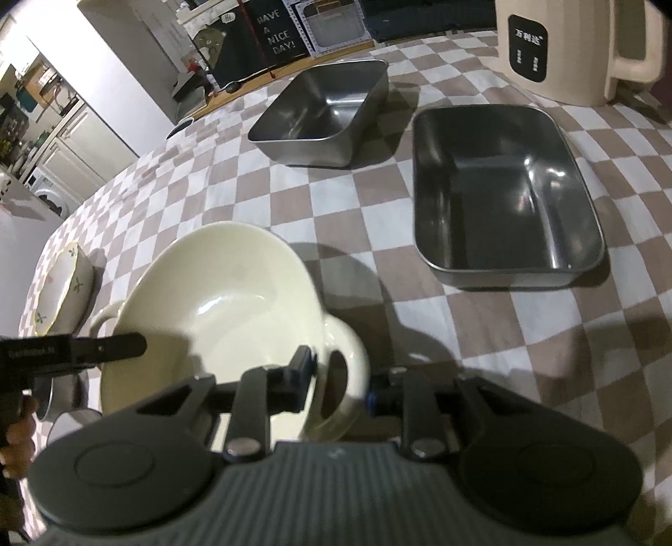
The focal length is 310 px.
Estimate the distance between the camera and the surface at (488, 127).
about 0.184 meters
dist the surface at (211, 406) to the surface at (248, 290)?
about 0.126 meters
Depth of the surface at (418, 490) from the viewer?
about 0.044 meters
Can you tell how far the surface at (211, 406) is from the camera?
about 0.077 meters
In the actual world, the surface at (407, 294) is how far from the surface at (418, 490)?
about 0.150 meters
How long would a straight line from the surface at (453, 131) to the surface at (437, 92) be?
about 0.110 meters
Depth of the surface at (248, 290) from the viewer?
about 0.197 meters
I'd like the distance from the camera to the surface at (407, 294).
about 0.188 meters
